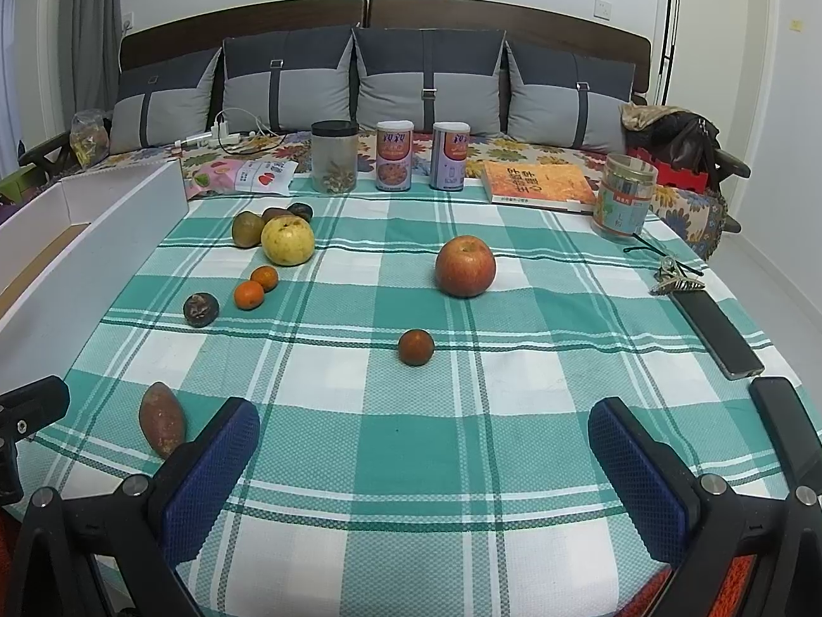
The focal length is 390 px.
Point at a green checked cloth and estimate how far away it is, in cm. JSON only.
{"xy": [438, 510], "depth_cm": 23.0}
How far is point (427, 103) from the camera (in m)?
1.32
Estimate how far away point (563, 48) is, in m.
1.36
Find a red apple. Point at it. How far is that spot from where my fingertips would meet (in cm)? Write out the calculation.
Where the fingertips would meet: at (424, 394), depth ≈ 12.9 cm
Red apple: at (466, 265), depth ≈ 40.5 cm
Forward = object depth − fingertip depth = 40.5 − 12.9 = 27.6 cm
Right of the fingertips ≈ 4.6 cm
Down from the fingertips ≈ -5.9 cm
Straight-line distance = √(forward² + right² + down²) = √(27.6² + 4.6² + (-5.9)²) = 28.6 cm
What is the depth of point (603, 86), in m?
1.31
